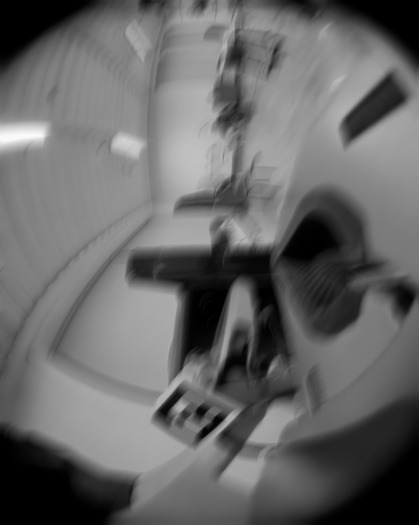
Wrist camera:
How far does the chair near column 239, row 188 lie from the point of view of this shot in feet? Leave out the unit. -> 4.6
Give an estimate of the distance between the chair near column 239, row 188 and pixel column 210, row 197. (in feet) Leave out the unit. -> 6.5
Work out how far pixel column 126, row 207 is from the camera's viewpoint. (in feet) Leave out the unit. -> 8.6
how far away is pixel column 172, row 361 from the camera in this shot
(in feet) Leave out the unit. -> 1.1
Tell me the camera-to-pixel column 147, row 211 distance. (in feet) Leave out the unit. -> 11.1
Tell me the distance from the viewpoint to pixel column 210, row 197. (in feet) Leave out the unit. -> 10.4
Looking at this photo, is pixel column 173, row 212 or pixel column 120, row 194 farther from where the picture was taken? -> pixel column 173, row 212
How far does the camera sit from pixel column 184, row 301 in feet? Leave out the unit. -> 1.7
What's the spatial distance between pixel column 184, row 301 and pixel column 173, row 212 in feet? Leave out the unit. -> 10.9
